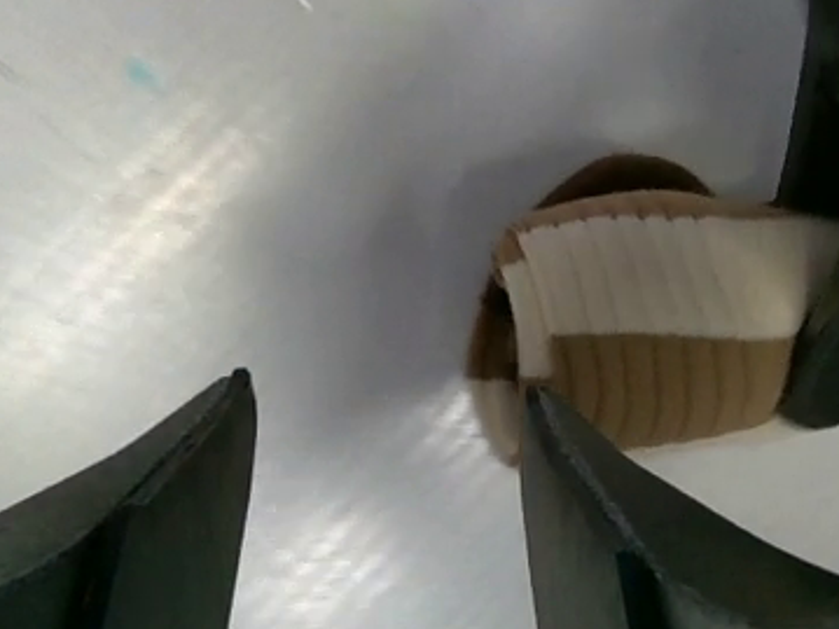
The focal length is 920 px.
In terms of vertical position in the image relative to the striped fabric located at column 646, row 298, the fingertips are further down.
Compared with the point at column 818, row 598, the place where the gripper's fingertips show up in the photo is higher.
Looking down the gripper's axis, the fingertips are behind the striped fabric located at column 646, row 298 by 28 mm.
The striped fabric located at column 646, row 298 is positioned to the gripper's right.
